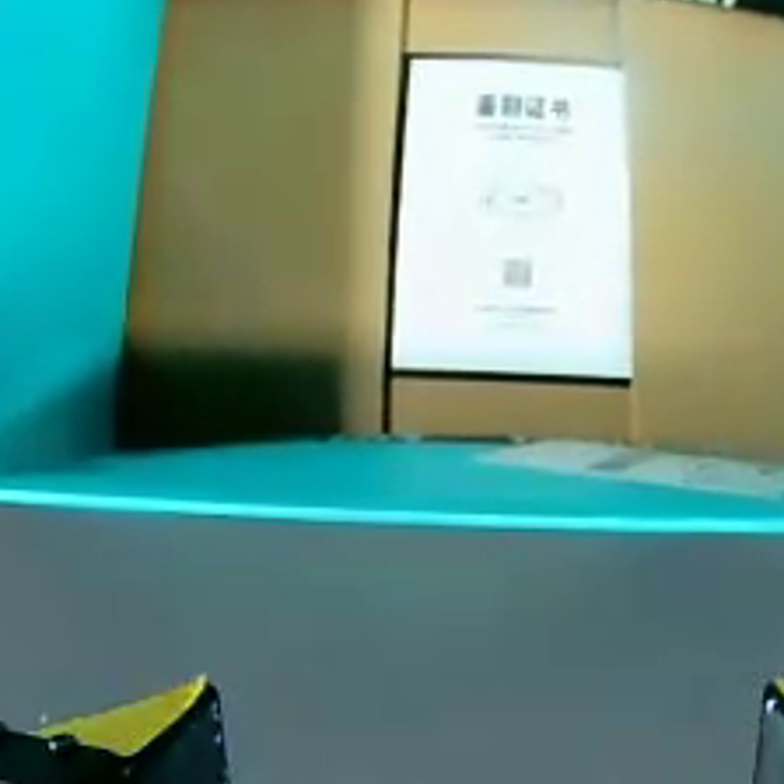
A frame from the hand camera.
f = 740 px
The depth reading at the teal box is 9.7 inches.
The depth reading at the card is 13.6 inches.
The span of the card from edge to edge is 4.5 inches.
